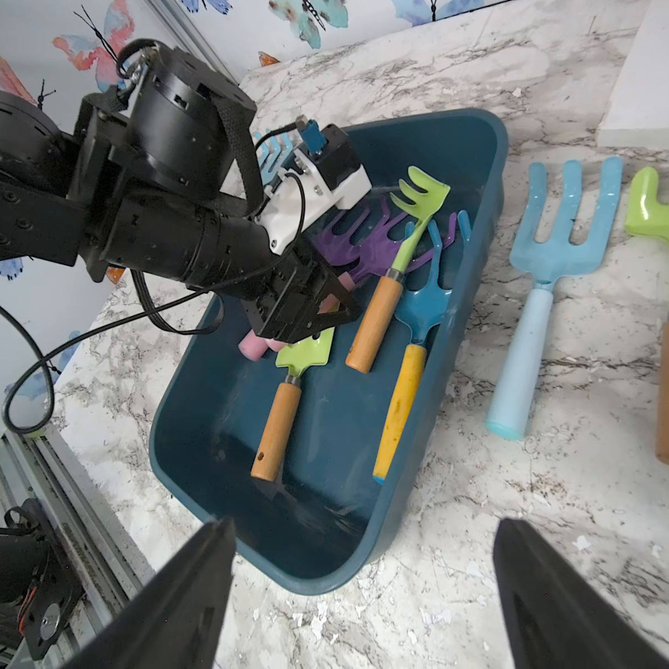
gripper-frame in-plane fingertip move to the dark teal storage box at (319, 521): 28 mm to the left / 167 mm down
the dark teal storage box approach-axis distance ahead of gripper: 138 mm
